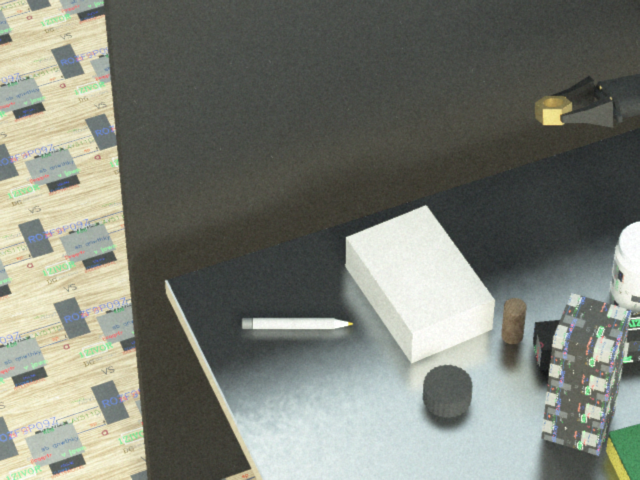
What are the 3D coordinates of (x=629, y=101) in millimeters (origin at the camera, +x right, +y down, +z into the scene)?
(369, -165, 2919)

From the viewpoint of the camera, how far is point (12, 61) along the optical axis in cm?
426.5

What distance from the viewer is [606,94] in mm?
2943

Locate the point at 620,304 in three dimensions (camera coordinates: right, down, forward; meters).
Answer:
(0.376, 0.081, 3.062)

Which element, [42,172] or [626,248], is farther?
[42,172]

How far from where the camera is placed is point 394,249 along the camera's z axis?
10.061 ft

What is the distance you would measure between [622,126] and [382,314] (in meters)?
0.586

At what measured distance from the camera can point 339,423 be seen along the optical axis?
2.970 metres

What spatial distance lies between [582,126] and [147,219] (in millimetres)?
648

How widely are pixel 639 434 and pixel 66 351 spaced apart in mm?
1228

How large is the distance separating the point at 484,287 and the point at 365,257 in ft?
0.505

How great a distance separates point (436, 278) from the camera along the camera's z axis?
3.037 metres

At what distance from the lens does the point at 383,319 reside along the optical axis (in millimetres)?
3064

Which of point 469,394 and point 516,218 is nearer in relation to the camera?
point 469,394

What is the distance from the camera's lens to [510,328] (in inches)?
119.04

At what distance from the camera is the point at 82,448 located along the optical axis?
3741 millimetres

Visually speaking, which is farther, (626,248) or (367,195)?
(367,195)
